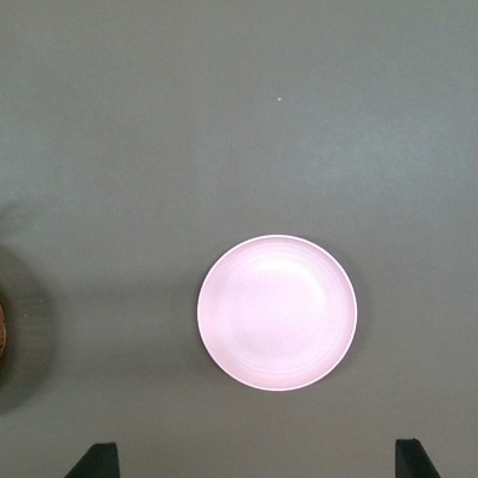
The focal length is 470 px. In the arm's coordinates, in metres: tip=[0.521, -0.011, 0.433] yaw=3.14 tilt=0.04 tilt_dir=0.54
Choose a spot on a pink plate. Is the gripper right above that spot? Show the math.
Pink plate: at (276, 307)
Where the gripper would land: (286, 281)
Error right in the picture ≈ -0.014 m
Error up in the picture ≈ -0.034 m
Picture right, in the arm's axes = (cos(yaw), sin(yaw)) = (cos(3.14), sin(3.14)) = (-1.000, 0.002)
Picture up, in the arm's axes = (-sin(yaw), cos(yaw)) = (-0.002, -1.000)
Move = error right * picture right + error up * picture up = -0.014 * (-1.000, 0.002) + (-0.034) * (-0.002, -1.000) = (0.014, 0.034) m
Target = tip + move = (0.521, -0.011) + (0.014, 0.034) = (0.535, 0.023) m
Length of the move = sqrt(0.014^2 + 0.034^2) = 0.037 m
Lined up (within 0.02 m)? 0.037 >= 0.02, so no
